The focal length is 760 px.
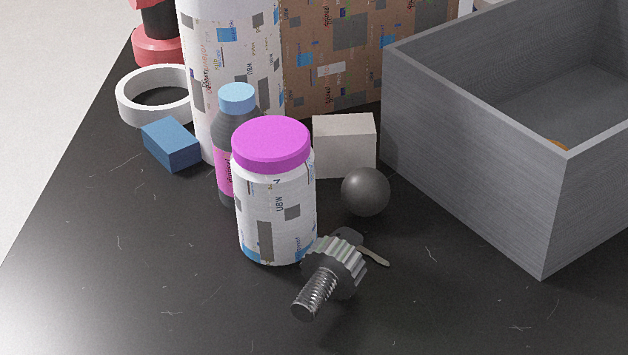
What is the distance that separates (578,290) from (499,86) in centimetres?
25.5

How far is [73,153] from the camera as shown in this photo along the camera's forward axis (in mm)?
747

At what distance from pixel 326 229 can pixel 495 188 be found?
0.146 meters

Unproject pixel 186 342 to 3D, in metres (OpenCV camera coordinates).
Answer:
(-0.094, 0.121, 0.559)

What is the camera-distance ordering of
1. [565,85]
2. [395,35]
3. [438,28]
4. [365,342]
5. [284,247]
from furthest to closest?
[565,85], [395,35], [438,28], [284,247], [365,342]

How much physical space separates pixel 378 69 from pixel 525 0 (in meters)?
0.157

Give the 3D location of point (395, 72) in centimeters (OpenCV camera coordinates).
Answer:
(7.0, -8.9, 65.0)

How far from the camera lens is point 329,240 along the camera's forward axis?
0.571 metres

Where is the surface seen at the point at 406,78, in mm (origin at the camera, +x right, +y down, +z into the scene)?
(78, -83, 640)

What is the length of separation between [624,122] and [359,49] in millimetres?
285

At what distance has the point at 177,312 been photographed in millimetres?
582

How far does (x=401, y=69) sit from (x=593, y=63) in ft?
1.022

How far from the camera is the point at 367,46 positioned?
759 mm

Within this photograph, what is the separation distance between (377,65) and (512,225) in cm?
25.1

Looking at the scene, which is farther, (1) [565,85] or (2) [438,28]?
(1) [565,85]

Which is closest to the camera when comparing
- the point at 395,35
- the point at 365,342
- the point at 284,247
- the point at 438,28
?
the point at 365,342

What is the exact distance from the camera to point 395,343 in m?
0.553

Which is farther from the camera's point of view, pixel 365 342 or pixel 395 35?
pixel 395 35

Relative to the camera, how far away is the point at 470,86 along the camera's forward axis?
2.432 ft

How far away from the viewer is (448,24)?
2.229 feet

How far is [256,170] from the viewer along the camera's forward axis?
555 millimetres

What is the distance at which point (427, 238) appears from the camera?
63.8cm
